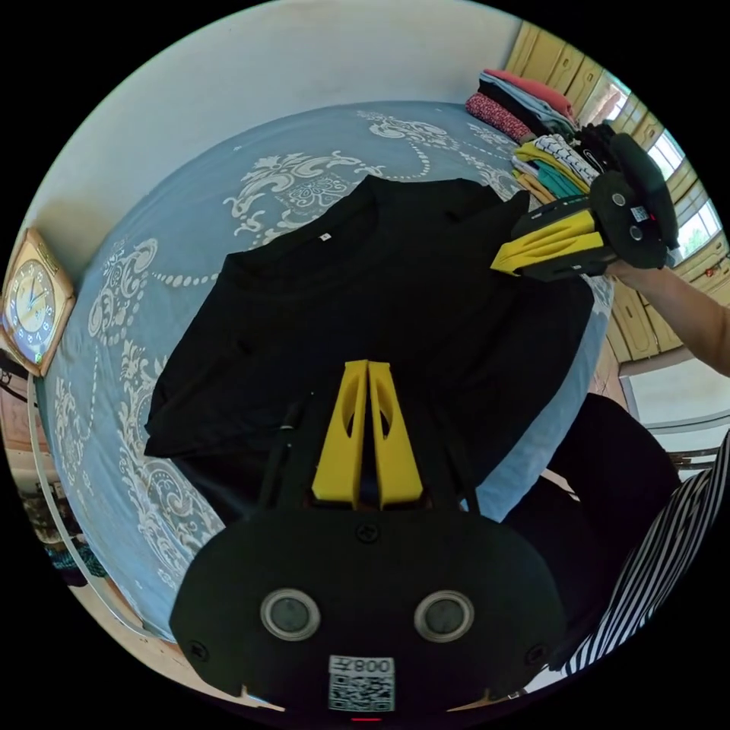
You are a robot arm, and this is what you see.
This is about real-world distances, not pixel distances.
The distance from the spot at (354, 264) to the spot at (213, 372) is 18.5 centimetres.
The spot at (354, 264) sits 21.2 centimetres from the camera.
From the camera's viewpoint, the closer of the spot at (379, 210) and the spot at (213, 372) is the spot at (213, 372).
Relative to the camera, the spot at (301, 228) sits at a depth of 22.6 centimetres.
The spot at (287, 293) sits 20.0 centimetres from the camera.
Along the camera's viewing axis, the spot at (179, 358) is 18.0 centimetres out.
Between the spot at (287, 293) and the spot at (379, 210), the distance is 16.9 centimetres.
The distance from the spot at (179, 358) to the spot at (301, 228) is 21.1 centimetres.
